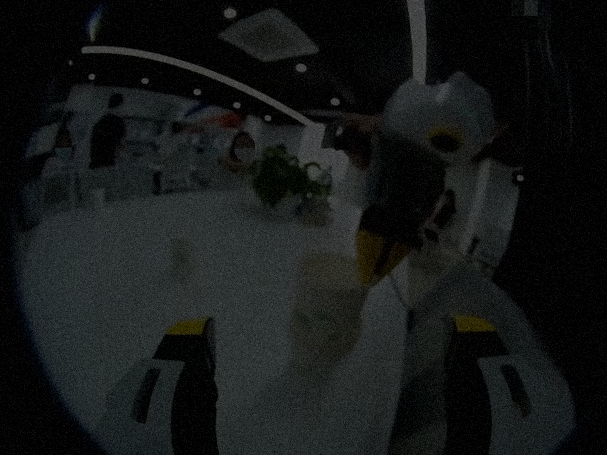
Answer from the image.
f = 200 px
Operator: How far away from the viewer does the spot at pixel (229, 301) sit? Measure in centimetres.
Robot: The spot at pixel (229, 301) sits about 30.7 cm away.
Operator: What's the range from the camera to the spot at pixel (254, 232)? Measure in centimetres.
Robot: Estimated at 65.3 cm.
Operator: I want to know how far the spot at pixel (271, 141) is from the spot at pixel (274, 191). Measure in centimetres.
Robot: My estimate is 564.2 cm.
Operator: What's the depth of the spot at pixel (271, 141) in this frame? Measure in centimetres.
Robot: Around 558.3 cm.
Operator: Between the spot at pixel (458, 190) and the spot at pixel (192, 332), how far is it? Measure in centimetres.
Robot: I'd say 563.4 cm.
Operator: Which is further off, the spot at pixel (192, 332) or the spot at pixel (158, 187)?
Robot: I think the spot at pixel (158, 187).
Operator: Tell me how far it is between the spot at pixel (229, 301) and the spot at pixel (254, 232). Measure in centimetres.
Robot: I get 37.3 cm.
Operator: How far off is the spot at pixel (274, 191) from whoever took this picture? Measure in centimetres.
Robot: It's roughly 80.0 cm from the lens.
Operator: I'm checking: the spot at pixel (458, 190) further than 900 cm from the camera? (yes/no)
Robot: no
